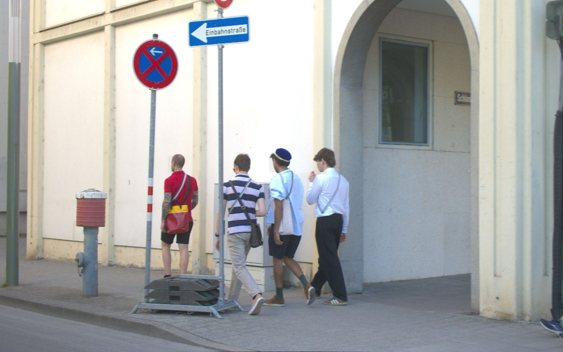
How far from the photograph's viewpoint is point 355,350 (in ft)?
30.0

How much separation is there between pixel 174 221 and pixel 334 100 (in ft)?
9.11

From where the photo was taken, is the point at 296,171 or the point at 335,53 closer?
the point at 296,171

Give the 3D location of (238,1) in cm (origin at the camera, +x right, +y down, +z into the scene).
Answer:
(-57, -234, 1383)

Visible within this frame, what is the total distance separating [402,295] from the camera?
12573 millimetres

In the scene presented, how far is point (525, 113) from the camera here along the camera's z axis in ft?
33.6

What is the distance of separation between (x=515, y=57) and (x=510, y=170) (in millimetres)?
1161

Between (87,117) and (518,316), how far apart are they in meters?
10.2

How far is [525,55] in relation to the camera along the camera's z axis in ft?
33.6

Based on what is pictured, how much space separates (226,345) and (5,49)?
1826 centimetres

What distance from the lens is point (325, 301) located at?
1136cm

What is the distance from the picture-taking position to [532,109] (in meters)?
10.3

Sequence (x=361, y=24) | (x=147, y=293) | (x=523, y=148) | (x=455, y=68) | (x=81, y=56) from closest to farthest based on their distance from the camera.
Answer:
(x=523, y=148) < (x=361, y=24) < (x=147, y=293) < (x=455, y=68) < (x=81, y=56)

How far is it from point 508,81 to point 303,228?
110 inches

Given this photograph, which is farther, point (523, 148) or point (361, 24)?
point (361, 24)

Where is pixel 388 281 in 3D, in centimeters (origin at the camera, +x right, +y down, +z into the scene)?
(147, 148, 1367)

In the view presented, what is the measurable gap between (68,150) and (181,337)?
30.3ft

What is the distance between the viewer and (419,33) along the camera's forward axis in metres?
14.1

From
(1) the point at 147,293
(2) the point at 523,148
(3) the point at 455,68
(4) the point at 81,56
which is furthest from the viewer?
(4) the point at 81,56

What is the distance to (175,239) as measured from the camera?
1372 centimetres

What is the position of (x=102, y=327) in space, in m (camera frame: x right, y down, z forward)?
(-2.00, 1.74, 11.35)

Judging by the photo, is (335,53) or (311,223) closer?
(311,223)

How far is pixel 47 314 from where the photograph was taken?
12633 mm
